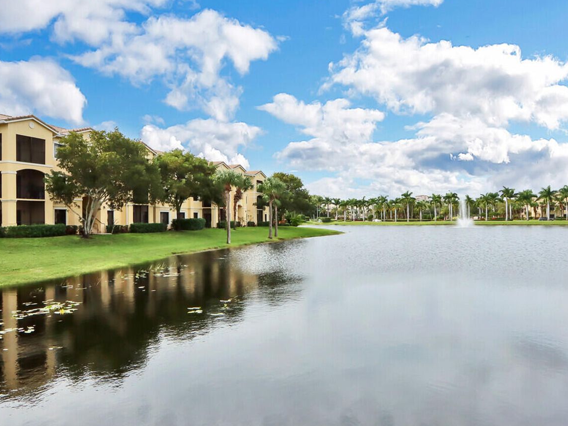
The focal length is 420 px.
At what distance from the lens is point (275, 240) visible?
6128 centimetres

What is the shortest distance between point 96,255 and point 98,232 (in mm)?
21294

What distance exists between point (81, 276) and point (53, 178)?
22.3m

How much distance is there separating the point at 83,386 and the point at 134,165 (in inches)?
1466

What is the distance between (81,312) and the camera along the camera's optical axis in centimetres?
1504

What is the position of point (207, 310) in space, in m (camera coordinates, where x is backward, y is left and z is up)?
(-15.60, 2.86, -3.58)

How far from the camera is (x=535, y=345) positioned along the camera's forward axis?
11.1m

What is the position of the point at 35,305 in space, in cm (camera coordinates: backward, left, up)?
(-1615, 958, -356)

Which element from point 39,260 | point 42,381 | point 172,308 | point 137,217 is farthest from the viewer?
point 137,217

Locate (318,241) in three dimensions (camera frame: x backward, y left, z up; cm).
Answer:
(-5842, -457, -399)

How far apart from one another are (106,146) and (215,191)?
26237 millimetres

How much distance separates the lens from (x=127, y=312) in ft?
49.5

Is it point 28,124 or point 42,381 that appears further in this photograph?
point 28,124

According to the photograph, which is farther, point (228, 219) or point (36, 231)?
point (228, 219)

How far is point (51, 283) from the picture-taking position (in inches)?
841

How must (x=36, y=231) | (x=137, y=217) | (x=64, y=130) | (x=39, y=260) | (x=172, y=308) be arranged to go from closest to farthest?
1. (x=172, y=308)
2. (x=39, y=260)
3. (x=36, y=231)
4. (x=64, y=130)
5. (x=137, y=217)

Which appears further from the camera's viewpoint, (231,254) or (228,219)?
(228,219)

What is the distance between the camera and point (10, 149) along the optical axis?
40534 millimetres

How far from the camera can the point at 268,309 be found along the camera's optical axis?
1575 centimetres

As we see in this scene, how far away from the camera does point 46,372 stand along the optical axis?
9.36 meters

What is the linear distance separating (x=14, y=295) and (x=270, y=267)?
15.5m

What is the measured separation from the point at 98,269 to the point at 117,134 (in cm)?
2109

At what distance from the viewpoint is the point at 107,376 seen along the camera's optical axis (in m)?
9.15
